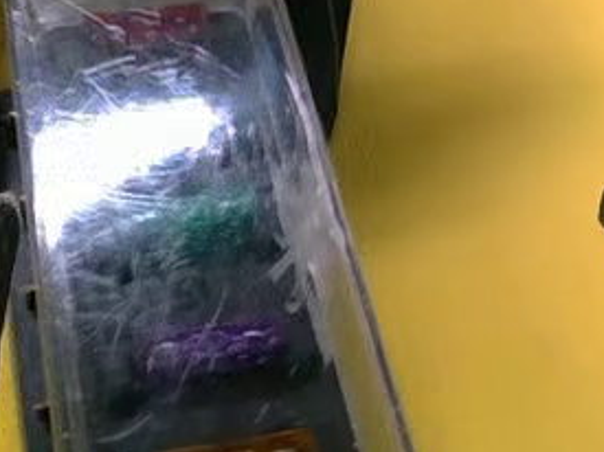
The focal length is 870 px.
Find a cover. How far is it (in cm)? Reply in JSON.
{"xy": [196, 281], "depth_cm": 11.7}
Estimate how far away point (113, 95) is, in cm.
12.8
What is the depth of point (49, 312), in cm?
11.2
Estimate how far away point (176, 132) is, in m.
0.127
